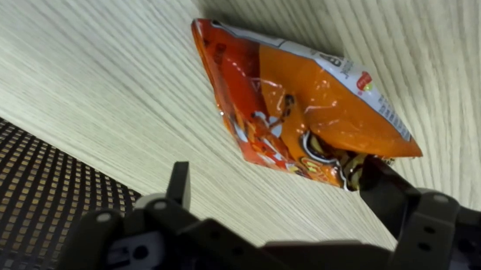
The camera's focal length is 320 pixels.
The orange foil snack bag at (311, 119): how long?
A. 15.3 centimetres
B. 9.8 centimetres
B
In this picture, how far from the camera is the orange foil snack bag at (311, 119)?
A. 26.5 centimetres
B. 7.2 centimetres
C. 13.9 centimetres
C
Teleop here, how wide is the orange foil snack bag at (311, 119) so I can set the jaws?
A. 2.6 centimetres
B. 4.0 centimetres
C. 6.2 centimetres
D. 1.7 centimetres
C
